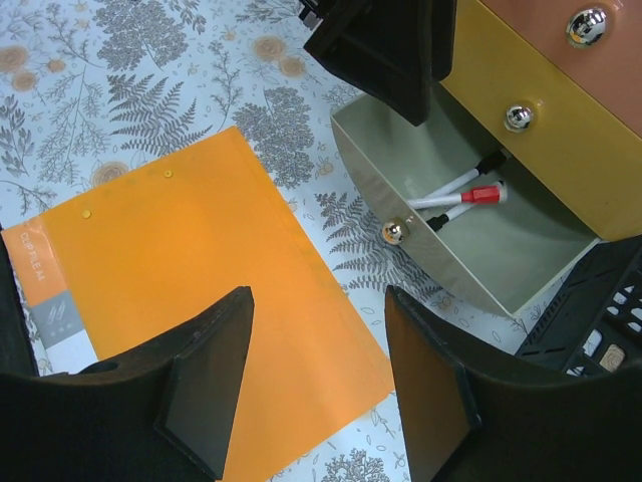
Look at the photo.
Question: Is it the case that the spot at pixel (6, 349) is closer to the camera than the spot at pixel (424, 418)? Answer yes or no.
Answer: No

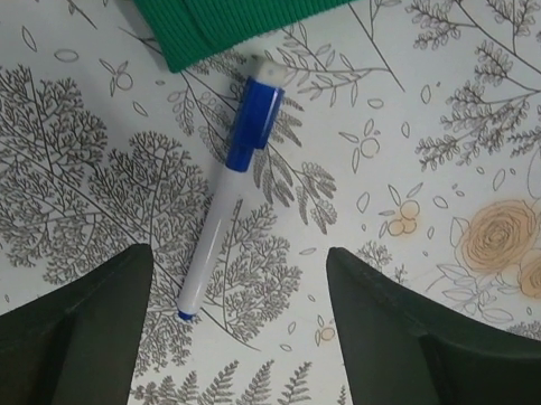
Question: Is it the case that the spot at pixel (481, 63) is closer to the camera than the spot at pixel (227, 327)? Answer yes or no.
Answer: Yes

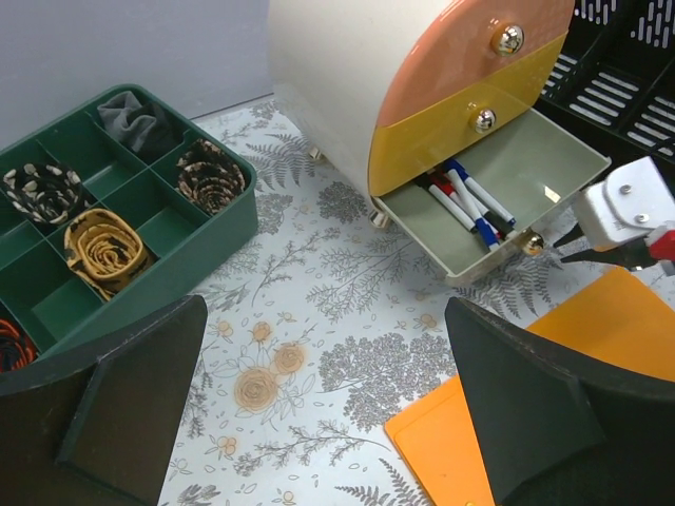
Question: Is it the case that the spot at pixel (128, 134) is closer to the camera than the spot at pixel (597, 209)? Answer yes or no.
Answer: No

